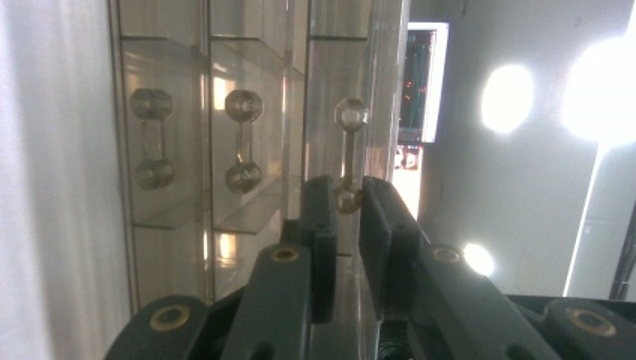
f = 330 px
At what distance from the camera does the lit screen near x=423, y=83 appear? [meters] No need to be exact. Number only.
=> 1.7
Out of the point at x=90, y=62 and the point at x=603, y=201, which is closer in?
=> point at x=90, y=62
How far from the camera would you say the point at x=585, y=167 is? [meters] No need to be exact. Number only.
=> 2.2
How far is the point at x=329, y=170 from me, looking through this camera? [meters] No need to be exact. Number only.
=> 0.1
need distance the point at x=603, y=201 to the lit screen near x=423, y=83
[meters] No need to be exact. Number only.
=> 1.5
